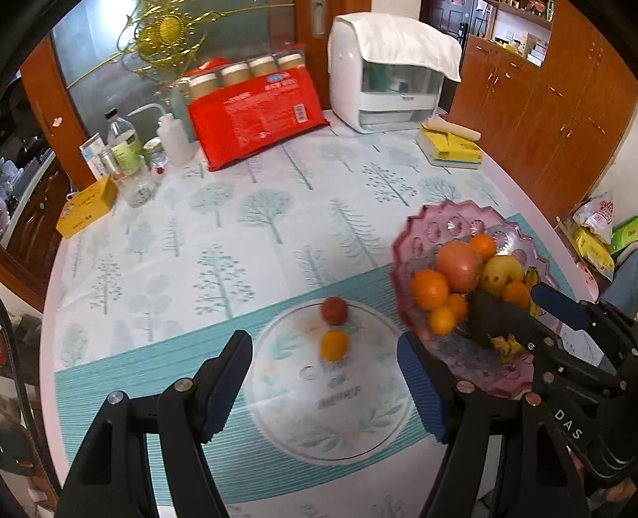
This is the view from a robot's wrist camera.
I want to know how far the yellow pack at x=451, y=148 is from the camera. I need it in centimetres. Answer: 44.9
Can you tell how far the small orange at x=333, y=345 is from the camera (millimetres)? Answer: 266
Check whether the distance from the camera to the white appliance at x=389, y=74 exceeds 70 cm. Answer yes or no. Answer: No
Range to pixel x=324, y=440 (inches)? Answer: 9.0
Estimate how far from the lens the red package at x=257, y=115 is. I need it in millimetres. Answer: 440
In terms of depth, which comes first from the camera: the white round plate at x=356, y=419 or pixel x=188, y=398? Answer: pixel x=188, y=398
